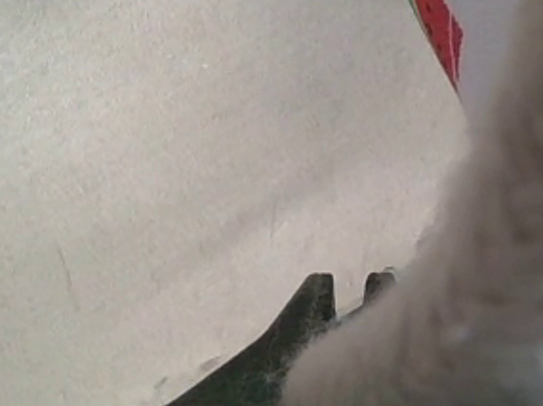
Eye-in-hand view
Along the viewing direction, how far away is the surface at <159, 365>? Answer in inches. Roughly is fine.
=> The surface at <159, 365> appears at a camera distance of 12 inches.
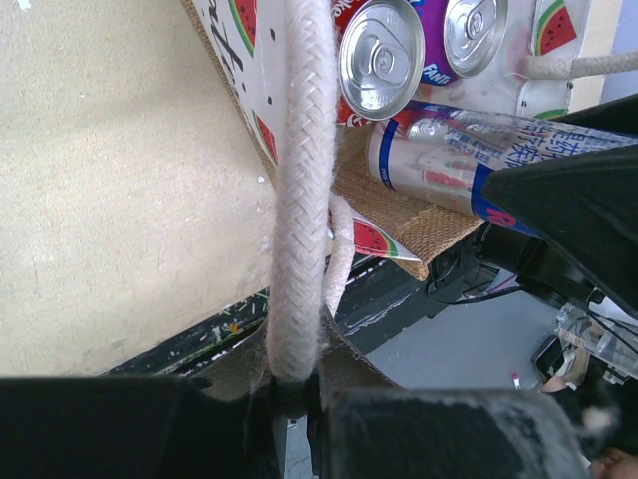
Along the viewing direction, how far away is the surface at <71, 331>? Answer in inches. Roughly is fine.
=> The surface at <71, 331> appears at a camera distance of 10 inches.
